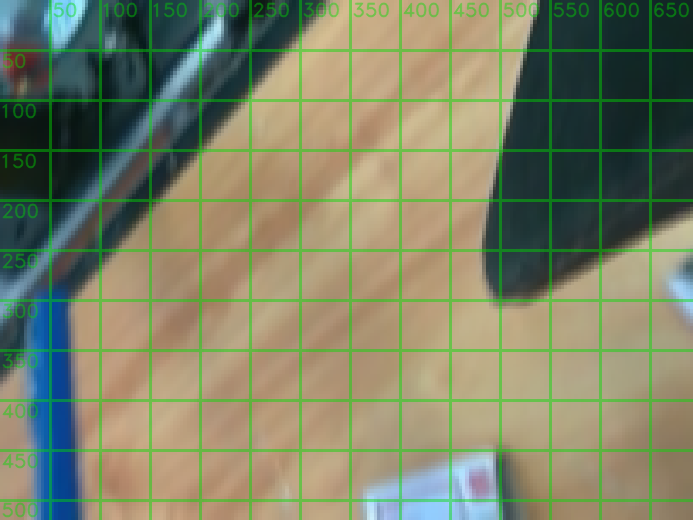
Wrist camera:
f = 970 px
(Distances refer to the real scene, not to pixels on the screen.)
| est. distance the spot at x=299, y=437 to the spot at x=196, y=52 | 0.203 m |
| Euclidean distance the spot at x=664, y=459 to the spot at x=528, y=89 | 0.220 m |
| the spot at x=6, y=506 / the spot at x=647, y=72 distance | 0.618 m |
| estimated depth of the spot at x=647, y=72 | 0.102 m |
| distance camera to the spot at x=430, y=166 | 0.396 m |
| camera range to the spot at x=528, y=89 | 0.141 m |
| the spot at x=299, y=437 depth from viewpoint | 0.439 m |
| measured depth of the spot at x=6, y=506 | 0.629 m |
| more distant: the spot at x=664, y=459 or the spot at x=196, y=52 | The spot at x=196, y=52 |
